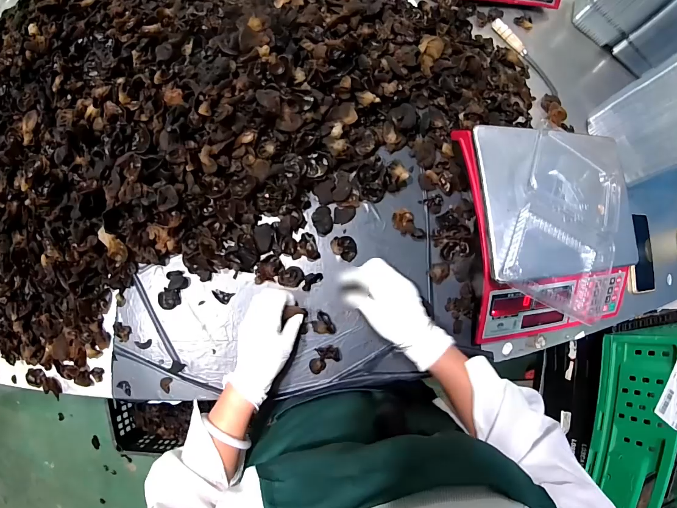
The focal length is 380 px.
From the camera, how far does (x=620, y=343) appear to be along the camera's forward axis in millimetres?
530

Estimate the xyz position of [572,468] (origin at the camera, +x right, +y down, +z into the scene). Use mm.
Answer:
(231, 221, 277)

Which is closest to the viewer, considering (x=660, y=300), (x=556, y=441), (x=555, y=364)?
(x=556, y=441)

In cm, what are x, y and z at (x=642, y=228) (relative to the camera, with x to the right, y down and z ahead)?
(65.0, -4.2, 61.0)

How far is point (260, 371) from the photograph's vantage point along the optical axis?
440 millimetres

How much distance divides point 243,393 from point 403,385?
0.755 ft

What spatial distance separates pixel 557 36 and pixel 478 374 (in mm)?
901

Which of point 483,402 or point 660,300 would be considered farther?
point 660,300

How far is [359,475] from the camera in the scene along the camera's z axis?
9.28 inches

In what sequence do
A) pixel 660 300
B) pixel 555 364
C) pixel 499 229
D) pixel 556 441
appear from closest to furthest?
pixel 556 441, pixel 499 229, pixel 660 300, pixel 555 364

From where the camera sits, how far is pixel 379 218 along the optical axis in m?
0.553

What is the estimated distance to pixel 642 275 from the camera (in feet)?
1.942

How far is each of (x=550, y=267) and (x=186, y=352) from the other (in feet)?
1.711

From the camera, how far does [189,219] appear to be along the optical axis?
0.499 m

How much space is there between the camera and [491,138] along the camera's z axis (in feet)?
1.570

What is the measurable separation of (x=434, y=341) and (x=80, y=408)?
1526 millimetres

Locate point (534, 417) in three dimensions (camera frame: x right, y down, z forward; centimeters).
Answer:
(21.9, 18.9, 35.5)

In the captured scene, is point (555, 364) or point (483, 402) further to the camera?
point (555, 364)

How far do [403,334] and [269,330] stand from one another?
0.163m

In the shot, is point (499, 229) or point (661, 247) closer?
point (499, 229)

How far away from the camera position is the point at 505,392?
0.386m

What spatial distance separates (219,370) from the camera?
0.503 m

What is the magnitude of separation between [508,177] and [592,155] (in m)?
0.193
